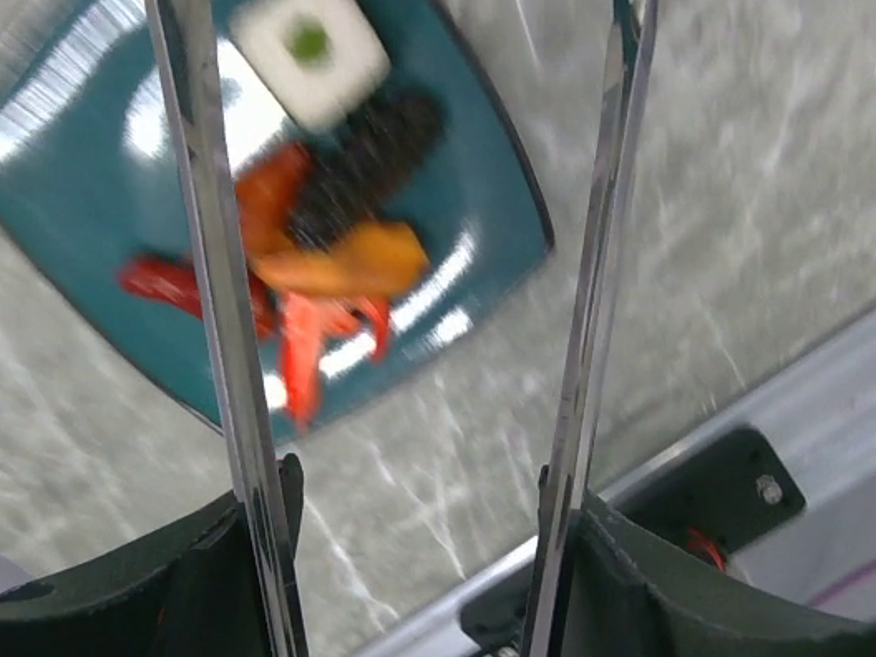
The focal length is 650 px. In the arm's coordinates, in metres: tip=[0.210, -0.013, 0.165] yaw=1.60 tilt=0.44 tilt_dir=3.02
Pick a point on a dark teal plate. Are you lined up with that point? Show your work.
Dark teal plate: at (67, 155)
Where the gripper would land: (412, 297)
Offset right in the image ≈ -0.130 m
Offset up in the image ≈ 0.058 m
Image right, in the arm's axes = (cos(yaw), sin(yaw)) = (cos(1.60), sin(1.60)) = (-0.029, 1.000)
Image up, in the arm's axes = (-sin(yaw), cos(yaw)) = (-1.000, -0.029)
Move = offset right * image right + offset up * image up = -0.130 * (-0.029, 1.000) + 0.058 * (-1.000, -0.029) = (-0.054, -0.132) m
Target = tip + move = (0.210, -0.013) + (-0.054, -0.132) = (0.156, -0.145) m
Distance to move = sqrt((-0.054)^2 + (-0.132)^2) = 0.143 m
Lined up (within 0.02 m)? 0.143 >= 0.02, so no
